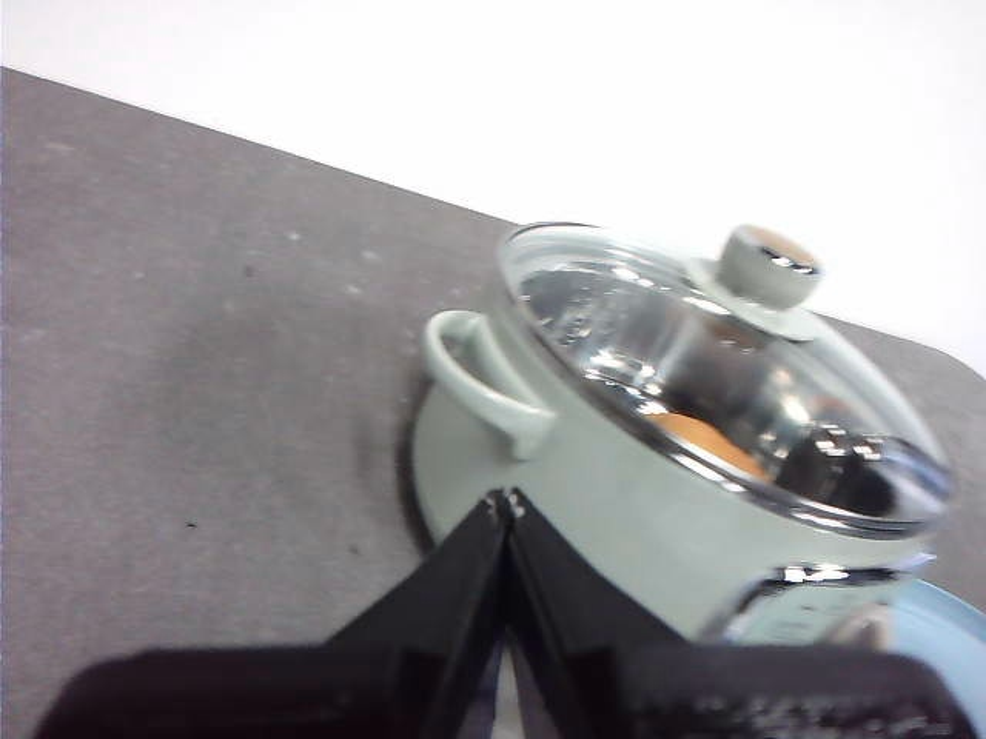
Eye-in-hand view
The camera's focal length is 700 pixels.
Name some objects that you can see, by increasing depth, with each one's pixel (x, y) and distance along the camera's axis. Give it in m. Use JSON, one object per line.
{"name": "orange food item", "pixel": [700, 433], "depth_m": 0.332}
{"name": "blue plate", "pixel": [932, 625], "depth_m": 0.444}

